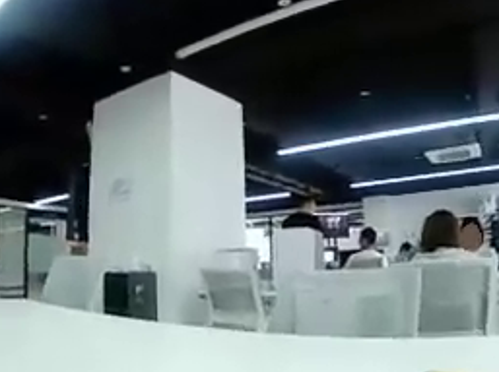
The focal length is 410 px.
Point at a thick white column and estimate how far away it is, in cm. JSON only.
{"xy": [166, 134], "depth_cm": 325.9}
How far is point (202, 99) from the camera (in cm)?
362.2
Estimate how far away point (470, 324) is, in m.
1.268
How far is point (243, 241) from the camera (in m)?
3.712
